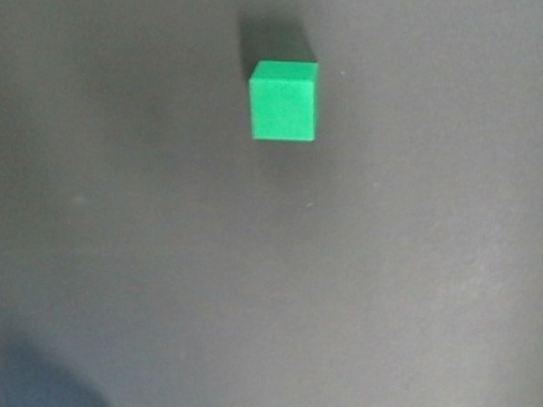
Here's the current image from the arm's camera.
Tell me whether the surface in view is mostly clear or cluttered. Mostly clear
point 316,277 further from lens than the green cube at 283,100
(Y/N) Y
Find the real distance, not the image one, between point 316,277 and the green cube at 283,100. Roughly 153 millimeters in a straight line.
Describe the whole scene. A single bright green cube sits on a plain dark grey surface, near the top of the view, with a shadow behind it. The rest of the surface is mostly empty, with a few small pale specks. A dark bluish blurry shape shows in the bottom left corner.
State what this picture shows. The picture shows a small green cube resting on a grey surface, seen from above.
